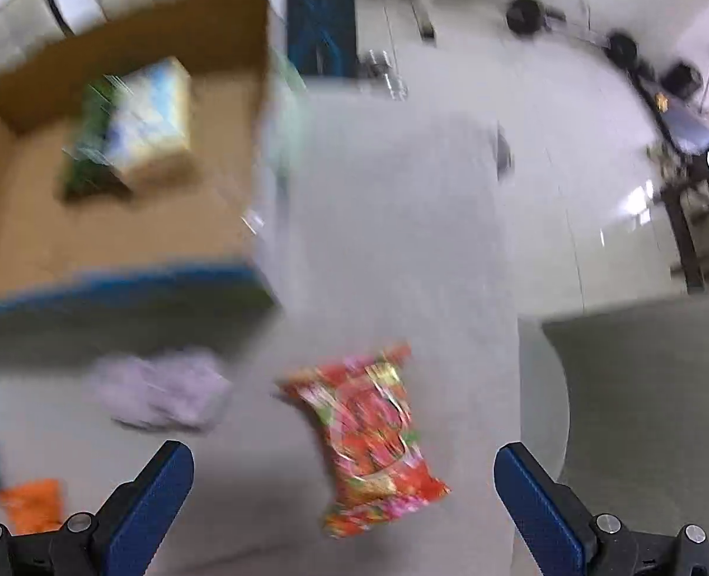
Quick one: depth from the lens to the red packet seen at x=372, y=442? approx. 225 mm
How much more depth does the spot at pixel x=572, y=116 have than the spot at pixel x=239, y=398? approx. 1123 mm
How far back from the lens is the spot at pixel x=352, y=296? approx. 267 mm
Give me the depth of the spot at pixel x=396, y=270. approx. 276 mm
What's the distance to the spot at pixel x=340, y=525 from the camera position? approx. 211 mm
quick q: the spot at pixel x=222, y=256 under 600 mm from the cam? yes
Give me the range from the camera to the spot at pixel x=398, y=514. approx. 211 mm
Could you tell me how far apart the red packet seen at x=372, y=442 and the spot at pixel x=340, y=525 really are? approx. 66 mm
